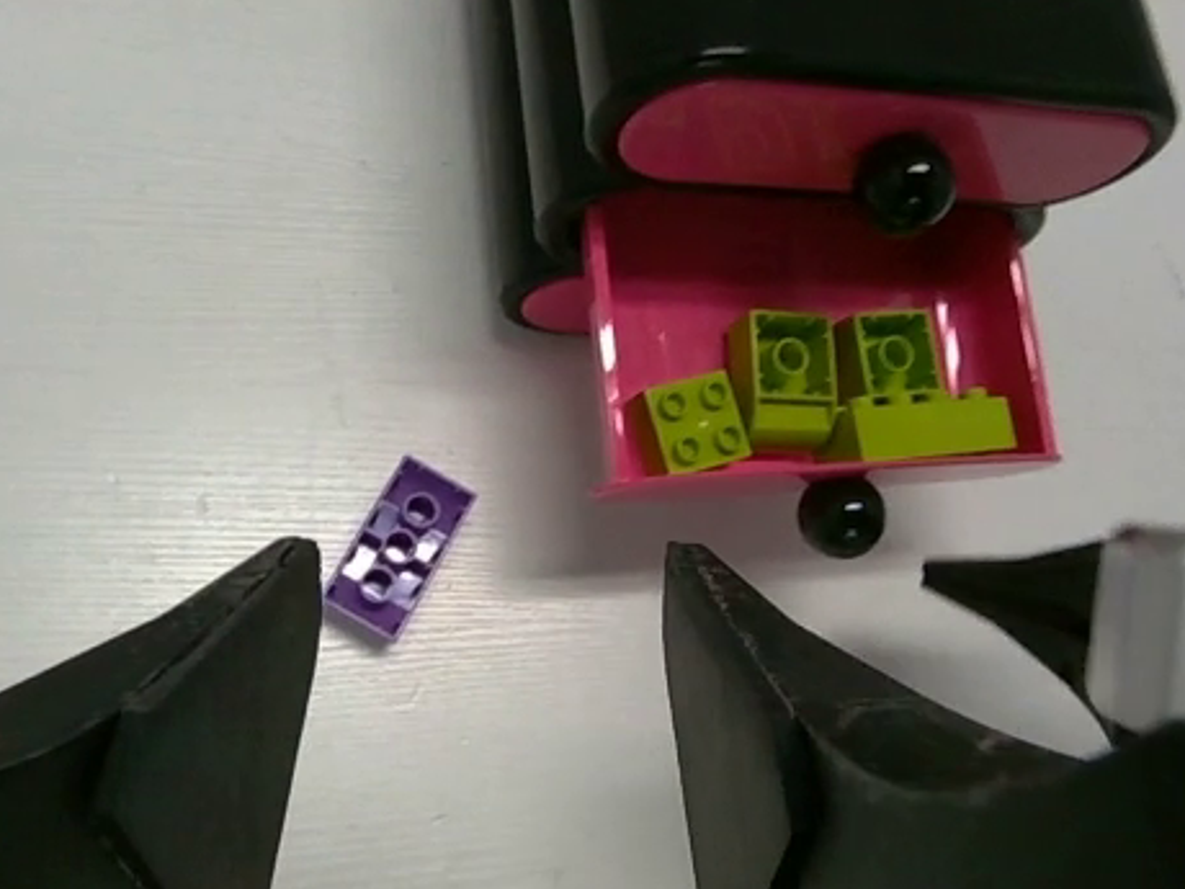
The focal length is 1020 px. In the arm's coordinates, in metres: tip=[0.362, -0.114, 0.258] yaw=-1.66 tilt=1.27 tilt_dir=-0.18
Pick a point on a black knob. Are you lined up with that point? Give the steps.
Black knob: pixel (908, 181)
Where the gripper would land, going straight down: (328, 728)
Error right in the image ≈ 0.144 m
Error up in the image ≈ 0.147 m
Image right, in the arm's axes = (cos(yaw), sin(yaw)) = (cos(-1.66), sin(-1.66)) = (-0.089, -0.996)
Image up, in the arm's axes = (-sin(yaw), cos(yaw)) = (0.996, -0.089)
Move = error right × image right + error up × image up = 0.144 × (-0.089, -0.996) + 0.147 × (0.996, -0.089) = (0.134, -0.157) m
Goal = tip + move = (0.362, -0.114) + (0.134, -0.157) = (0.496, -0.271) m
Distance to move = √(0.134² + (-0.157)²) = 0.206 m
Lined up (within 0.02 m)? 0.206 ≥ 0.02, so no
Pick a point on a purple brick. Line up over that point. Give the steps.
Purple brick: pixel (403, 542)
Where the gripper would land, going straight down: (328, 728)
Error right in the image ≈ 0.022 m
Error up in the image ≈ 0.068 m
Image right, in the arm's axes = (cos(yaw), sin(yaw)) = (cos(-1.66), sin(-1.66)) = (-0.089, -0.996)
Image up, in the arm's axes = (-sin(yaw), cos(yaw)) = (0.996, -0.089)
Move = error right × image right + error up × image up = 0.022 × (-0.089, -0.996) + 0.068 × (0.996, -0.089) = (0.066, -0.028) m
Goal = tip + move = (0.362, -0.114) + (0.066, -0.028) = (0.428, -0.142) m
Distance to move = √(0.066² + (-0.028)²) = 0.072 m
Lined up before moving (within 0.02 m)? 0.072 ≥ 0.02, so no
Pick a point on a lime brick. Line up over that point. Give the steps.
Lime brick: pixel (931, 426)
Where the gripper would land, going straight down: (328, 728)
Error right in the image ≈ 0.191 m
Error up in the image ≈ 0.098 m
Image right, in the arm's axes = (cos(yaw), sin(yaw)) = (cos(-1.66), sin(-1.66)) = (-0.089, -0.996)
Image up, in the arm's axes = (-sin(yaw), cos(yaw)) = (0.996, -0.089)
Move = error right × image right + error up × image up = 0.191 × (-0.089, -0.996) + 0.098 × (0.996, -0.089) = (0.081, -0.199) m
Goal = tip + move = (0.362, -0.114) + (0.081, -0.199) = (0.443, -0.313) m
Distance to move = √(0.081² + (-0.199)²) = 0.215 m
Lined up before moving (within 0.02 m)? 0.215 ≥ 0.02, so no
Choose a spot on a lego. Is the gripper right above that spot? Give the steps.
Lego: pixel (781, 351)
Where the gripper would land, going straight down: (328, 728)
Error right in the image ≈ 0.142 m
Error up in the image ≈ 0.126 m
Image right, in the arm's axes = (cos(yaw), sin(yaw)) = (cos(-1.66), sin(-1.66)) = (-0.089, -0.996)
Image up, in the arm's axes = (-sin(yaw), cos(yaw)) = (0.996, -0.089)
Move = error right × image right + error up × image up = 0.142 × (-0.089, -0.996) + 0.126 × (0.996, -0.089) = (0.113, -0.153) m
Goal = tip + move = (0.362, -0.114) + (0.113, -0.153) = (0.475, -0.267) m
Distance to move = √(0.113² + (-0.153)²) = 0.190 m
Lined up (within 0.02 m)? 0.190 ≥ 0.02, so no
